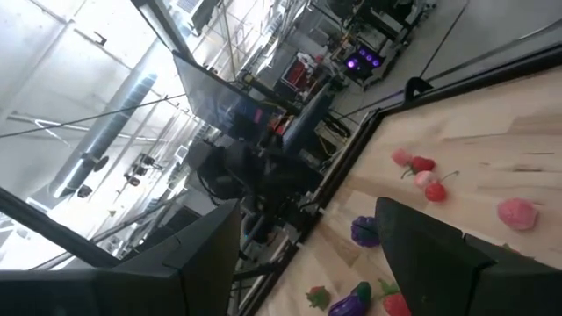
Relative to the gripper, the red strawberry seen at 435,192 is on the right.
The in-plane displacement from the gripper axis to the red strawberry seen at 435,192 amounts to 19 cm to the right and 12 cm down.
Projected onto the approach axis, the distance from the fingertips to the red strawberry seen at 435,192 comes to 24 cm.
